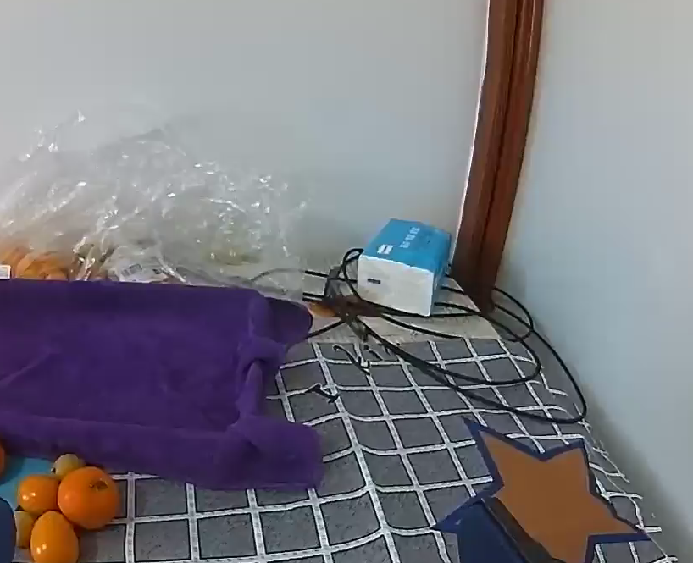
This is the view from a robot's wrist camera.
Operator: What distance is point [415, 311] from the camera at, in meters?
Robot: approximately 0.583 meters
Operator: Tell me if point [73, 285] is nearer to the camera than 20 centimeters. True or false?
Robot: false
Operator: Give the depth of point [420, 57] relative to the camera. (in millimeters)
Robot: approximately 634 millimeters
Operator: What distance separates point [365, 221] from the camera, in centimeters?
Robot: approximately 71.5 centimeters
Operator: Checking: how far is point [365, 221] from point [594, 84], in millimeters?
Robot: approximately 358 millimeters
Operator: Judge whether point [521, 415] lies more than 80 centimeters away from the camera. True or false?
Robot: false
